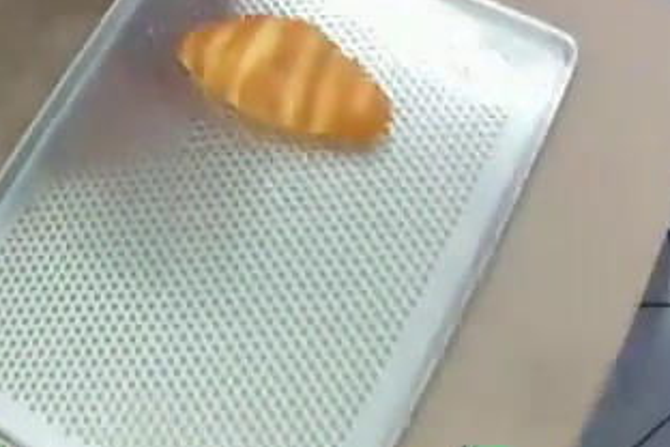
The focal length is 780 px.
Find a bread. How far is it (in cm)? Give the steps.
Location: (280, 76)
Edge pixels: (203, 24), (381, 136)
Size in the image = √((381 − 203)² + (136 − 24)²) = 210 px
Actual size ≈ 13.5 cm
Distance from the camera = focal length × actual size / size in the image = 780 × 13.5 / 210 = 50.1 cm
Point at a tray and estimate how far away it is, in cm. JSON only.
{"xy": [198, 332], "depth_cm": 46.8}
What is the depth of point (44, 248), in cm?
50.0
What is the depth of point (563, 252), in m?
0.45
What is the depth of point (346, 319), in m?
0.46
